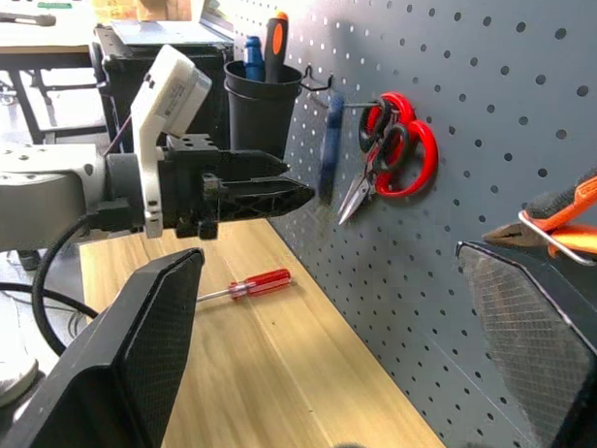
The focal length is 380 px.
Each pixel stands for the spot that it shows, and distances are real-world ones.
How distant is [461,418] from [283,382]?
6.69 inches

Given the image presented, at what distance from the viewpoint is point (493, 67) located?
0.244 metres

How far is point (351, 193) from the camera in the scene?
0.398 metres

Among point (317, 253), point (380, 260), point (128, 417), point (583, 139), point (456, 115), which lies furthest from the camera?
point (317, 253)

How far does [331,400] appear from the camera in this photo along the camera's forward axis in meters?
0.382

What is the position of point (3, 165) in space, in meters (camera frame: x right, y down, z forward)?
(-0.178, -0.035, 0.223)

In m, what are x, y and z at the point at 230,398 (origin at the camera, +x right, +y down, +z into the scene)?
(-0.068, 0.174, 0.377)

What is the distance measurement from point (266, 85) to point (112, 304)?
35.1cm

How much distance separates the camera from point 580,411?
6.3 centimetres

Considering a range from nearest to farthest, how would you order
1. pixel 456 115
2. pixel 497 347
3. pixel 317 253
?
pixel 497 347 → pixel 456 115 → pixel 317 253

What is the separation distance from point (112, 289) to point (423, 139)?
0.411m

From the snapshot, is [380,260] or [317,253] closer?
[380,260]

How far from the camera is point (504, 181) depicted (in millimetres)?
253

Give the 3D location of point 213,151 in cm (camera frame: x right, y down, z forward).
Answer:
(-6.0, -5.1, 26.8)

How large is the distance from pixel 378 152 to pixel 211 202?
15.5 cm

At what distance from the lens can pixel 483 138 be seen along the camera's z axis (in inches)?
10.22

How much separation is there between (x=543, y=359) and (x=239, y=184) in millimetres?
238

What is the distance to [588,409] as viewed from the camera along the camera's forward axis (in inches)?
2.49

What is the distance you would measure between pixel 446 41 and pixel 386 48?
6.3cm

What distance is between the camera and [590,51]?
0.651ft

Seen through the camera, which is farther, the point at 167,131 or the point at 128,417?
the point at 167,131

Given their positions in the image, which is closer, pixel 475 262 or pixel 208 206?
pixel 475 262

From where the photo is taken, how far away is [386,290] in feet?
1.271
